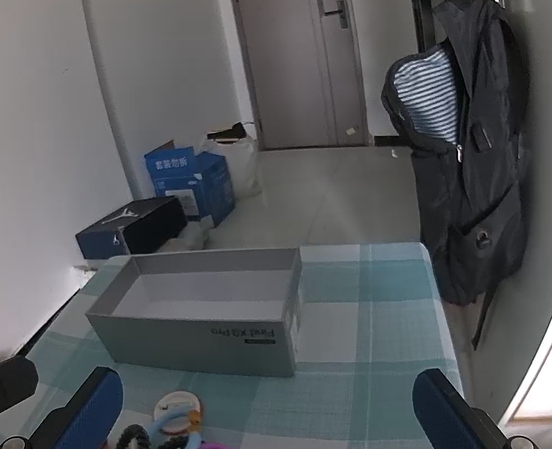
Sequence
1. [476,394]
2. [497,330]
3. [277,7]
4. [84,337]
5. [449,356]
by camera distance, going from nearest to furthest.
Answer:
[449,356] < [84,337] < [497,330] < [476,394] < [277,7]

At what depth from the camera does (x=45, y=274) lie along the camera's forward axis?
0.984 metres

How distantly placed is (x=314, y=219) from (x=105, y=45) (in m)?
1.209

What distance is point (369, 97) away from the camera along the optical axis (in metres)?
2.291

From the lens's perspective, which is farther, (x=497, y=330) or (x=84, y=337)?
(x=497, y=330)

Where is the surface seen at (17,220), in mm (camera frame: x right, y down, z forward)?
(-823, -42, 889)

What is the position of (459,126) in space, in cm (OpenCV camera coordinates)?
(26.2, -14.9, 44.0)

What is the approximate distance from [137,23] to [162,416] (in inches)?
69.24

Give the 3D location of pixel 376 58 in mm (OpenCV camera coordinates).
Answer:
(686, -1156, 2137)

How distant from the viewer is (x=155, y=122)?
1.601 meters

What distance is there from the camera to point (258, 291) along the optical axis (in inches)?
13.34

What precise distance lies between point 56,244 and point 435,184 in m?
1.150

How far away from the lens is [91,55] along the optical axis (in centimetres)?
114.8

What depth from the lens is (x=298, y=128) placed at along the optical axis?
2572 millimetres

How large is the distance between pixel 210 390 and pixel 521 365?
0.444m

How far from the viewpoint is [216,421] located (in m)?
0.229

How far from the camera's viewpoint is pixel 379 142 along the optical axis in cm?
241.6

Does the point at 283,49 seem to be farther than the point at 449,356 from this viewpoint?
Yes

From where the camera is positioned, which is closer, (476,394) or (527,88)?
(527,88)

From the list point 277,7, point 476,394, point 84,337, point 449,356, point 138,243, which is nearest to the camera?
point 449,356

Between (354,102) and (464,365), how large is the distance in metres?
2.079

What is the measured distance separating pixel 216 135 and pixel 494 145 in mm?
1435

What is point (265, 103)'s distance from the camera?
2.554 meters
